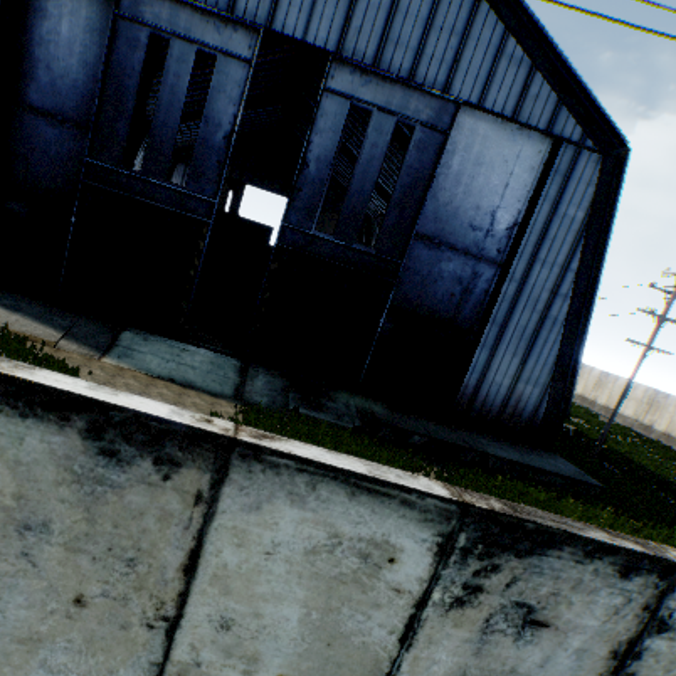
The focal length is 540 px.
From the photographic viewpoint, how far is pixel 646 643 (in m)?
3.00

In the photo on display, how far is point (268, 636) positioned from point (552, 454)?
21.2m

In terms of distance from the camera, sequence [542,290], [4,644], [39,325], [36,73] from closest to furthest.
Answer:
[4,644] → [39,325] → [36,73] → [542,290]

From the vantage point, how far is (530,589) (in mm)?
2843

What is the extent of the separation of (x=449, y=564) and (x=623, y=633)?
109 centimetres

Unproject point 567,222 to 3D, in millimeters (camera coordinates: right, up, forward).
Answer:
(8080, 3920, 21141)

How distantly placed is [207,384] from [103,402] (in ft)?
49.7

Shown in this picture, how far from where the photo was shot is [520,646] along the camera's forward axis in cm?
289

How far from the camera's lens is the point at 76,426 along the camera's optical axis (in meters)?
2.37

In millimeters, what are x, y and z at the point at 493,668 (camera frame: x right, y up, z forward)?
(860, -1842, 2896)

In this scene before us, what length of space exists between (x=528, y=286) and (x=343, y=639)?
65.9 ft

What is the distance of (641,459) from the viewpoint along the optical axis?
3085 centimetres

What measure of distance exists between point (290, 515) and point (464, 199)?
19.3 m

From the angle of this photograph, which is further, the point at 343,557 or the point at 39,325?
the point at 39,325

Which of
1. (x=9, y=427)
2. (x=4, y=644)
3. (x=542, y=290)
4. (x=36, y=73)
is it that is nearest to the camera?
(x=9, y=427)

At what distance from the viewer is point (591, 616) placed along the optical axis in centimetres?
292

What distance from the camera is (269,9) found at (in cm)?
1860

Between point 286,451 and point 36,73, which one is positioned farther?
point 36,73

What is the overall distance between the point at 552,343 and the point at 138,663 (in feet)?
69.8

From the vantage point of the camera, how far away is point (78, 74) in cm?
1840

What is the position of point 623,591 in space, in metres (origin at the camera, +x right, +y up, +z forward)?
(1.51, -1.37, 2.92)

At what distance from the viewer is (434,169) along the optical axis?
19974 mm
